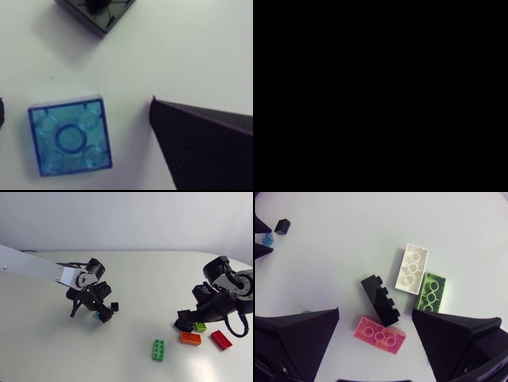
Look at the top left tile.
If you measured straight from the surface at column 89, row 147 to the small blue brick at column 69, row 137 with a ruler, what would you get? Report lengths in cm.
Estimated: 0.9 cm.
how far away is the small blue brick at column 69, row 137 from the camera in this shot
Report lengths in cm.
The depth is 9.9 cm.
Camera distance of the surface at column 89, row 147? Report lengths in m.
I'd say 0.101 m.
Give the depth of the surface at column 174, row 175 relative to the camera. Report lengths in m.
The surface at column 174, row 175 sits about 0.101 m away.
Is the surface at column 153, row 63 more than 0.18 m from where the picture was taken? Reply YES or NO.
NO
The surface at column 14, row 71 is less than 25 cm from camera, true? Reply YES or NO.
YES
